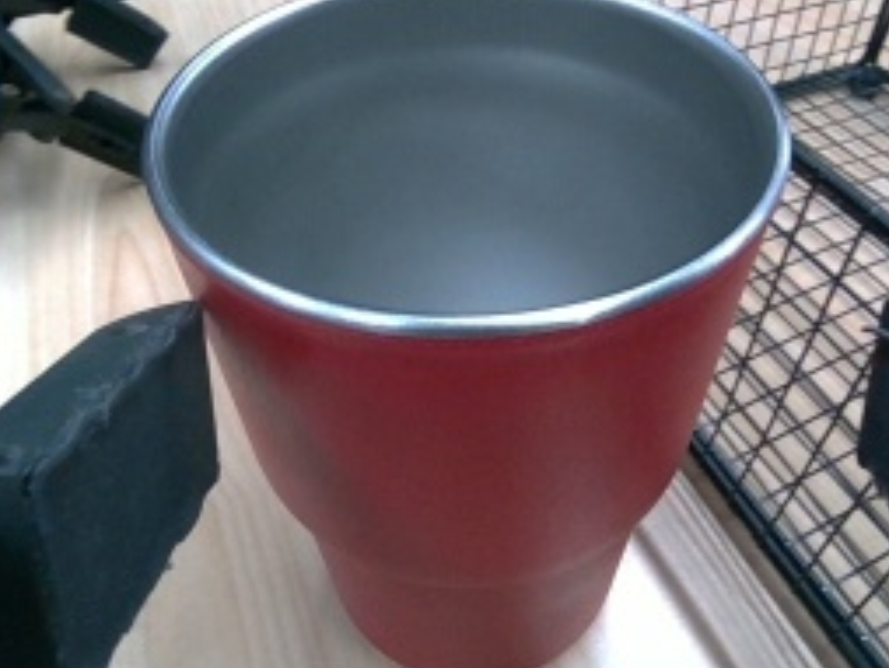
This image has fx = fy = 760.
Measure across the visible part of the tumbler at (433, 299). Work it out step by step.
Physical span ≈ 7.5 cm
Opposite edges: (152, 194), (703, 400)
Apparent span = sqrt((703 - 152)^2 + (400 - 194)^2) = 588 px
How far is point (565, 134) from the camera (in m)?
0.15
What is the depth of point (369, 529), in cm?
11.2
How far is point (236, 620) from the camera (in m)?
0.18
